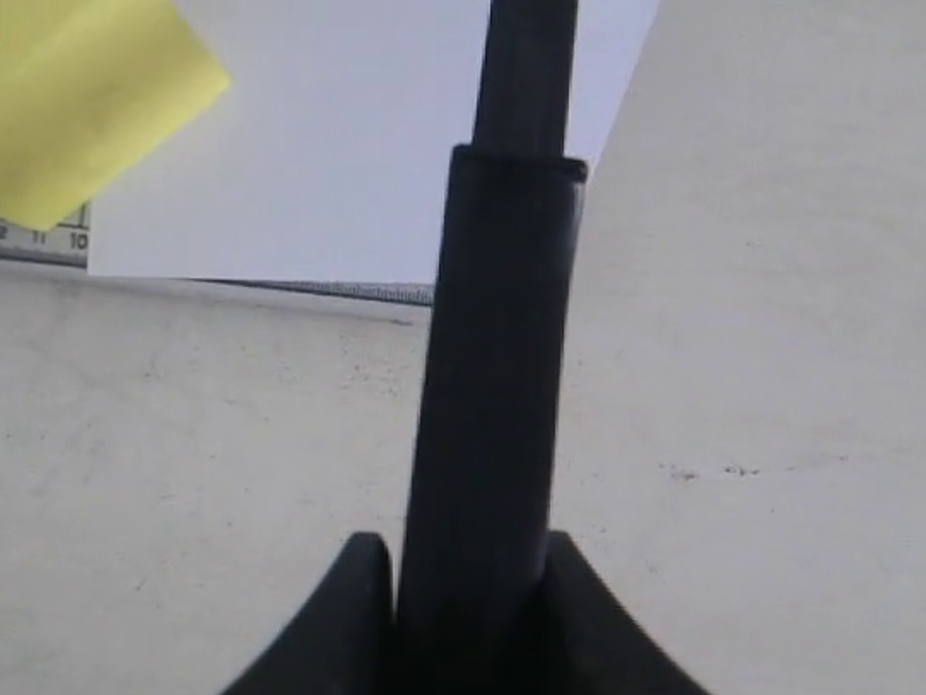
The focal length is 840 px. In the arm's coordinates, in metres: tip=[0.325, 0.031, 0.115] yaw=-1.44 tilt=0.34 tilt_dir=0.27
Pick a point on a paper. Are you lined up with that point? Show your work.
Paper: pixel (43, 94)
Going straight down, the gripper lands at: (471, 475)
Offset right in the image ≈ -0.087 m
Offset up in the image ≈ 0.085 m
Image right, in the arm's axes = (cos(yaw), sin(yaw)) = (cos(-1.44), sin(-1.44)) = (0.130, -0.991)
Image up, in the arm's axes = (-sin(yaw), cos(yaw)) = (0.991, 0.130)
Move = offset right × image right + offset up × image up = -0.087 × (0.130, -0.991) + 0.085 × (0.991, 0.130) = (0.073, 0.097) m
Goal = tip + move = (0.325, 0.031) + (0.073, 0.097) = (0.398, 0.128) m
Distance to move = √(0.073² + 0.097²) = 0.121 m
Lined up (within 0.02 m)? 0.121 ≥ 0.02, so no
